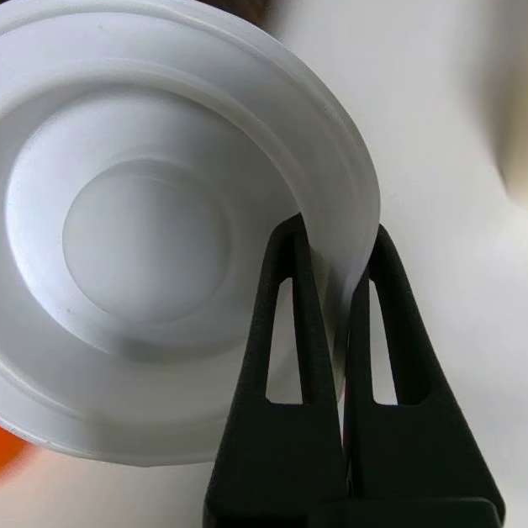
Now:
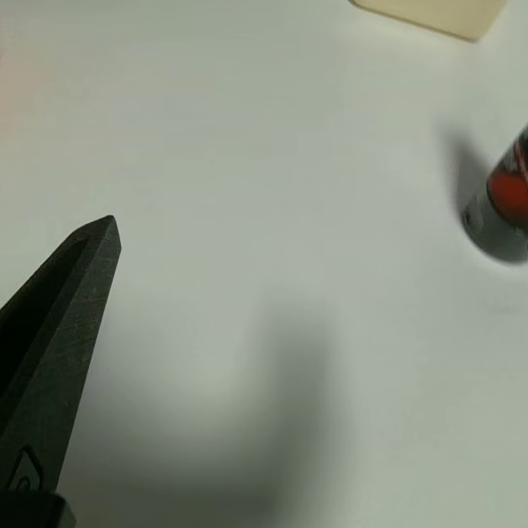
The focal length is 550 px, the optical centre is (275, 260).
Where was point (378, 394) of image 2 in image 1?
out of view
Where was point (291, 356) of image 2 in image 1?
out of view
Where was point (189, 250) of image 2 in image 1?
out of view
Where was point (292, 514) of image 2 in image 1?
out of view
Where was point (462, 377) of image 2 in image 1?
out of view
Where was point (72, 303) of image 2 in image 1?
on the gripper
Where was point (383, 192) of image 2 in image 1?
out of view
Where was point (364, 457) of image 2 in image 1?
out of view
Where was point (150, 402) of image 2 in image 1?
out of view
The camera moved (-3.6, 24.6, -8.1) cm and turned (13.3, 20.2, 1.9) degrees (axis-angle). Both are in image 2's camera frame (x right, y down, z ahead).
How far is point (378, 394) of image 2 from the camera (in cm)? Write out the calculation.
Match in image 1: out of view, so can't triangulate
Depth ≈ 23.6 cm
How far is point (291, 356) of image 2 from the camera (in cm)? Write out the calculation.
Match in image 1: out of view, so can't triangulate
Depth ≈ 23.6 cm
